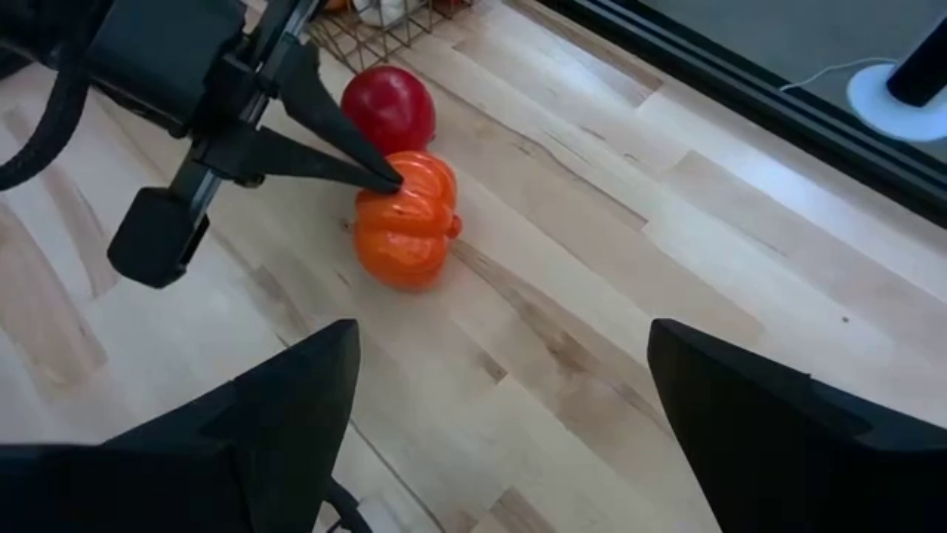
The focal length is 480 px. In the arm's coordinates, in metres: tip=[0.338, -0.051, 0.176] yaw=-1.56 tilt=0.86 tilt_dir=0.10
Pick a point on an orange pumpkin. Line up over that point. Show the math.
Orange pumpkin: pixel (404, 216)
Spot straight below the gripper: (523, 449)
Offset right in the image ≈ -0.061 m
Offset up in the image ≈ 0.116 m
Image right, in the arm's axes = (cos(yaw), sin(yaw)) = (cos(-1.56), sin(-1.56)) = (0.011, -1.000)
Image up, in the arm's axes = (-sin(yaw), cos(yaw)) = (1.000, 0.011)
Move = offset right * image right + offset up * image up = -0.061 * (0.011, -1.000) + 0.116 * (1.000, 0.011) = (0.115, 0.062) m
New position = tip + move = (0.338, -0.051) + (0.115, 0.062) = (0.453, 0.011) m
Distance to move = sqrt(0.115^2 + 0.062^2) = 0.131 m
Lined up before the move (within 0.02 m)? 0.131 >= 0.02, so no
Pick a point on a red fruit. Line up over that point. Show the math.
Red fruit: pixel (388, 107)
Spot straight below the gripper: (523, 449)
Offset right in the image ≈ -0.081 m
Offset up in the image ≈ 0.211 m
Image right, in the arm's axes = (cos(yaw), sin(yaw)) = (cos(-1.56), sin(-1.56)) = (0.011, -1.000)
Image up, in the arm's axes = (-sin(yaw), cos(yaw)) = (1.000, 0.011)
Move = offset right * image right + offset up * image up = -0.081 * (0.011, -1.000) + 0.211 * (1.000, 0.011) = (0.210, 0.083) m
New position = tip + move = (0.338, -0.051) + (0.210, 0.083) = (0.548, 0.032) m
Distance to move = sqrt(0.210^2 + 0.083^2) = 0.226 m
Lined up before the move (within 0.02 m)? 0.226 >= 0.02, so no
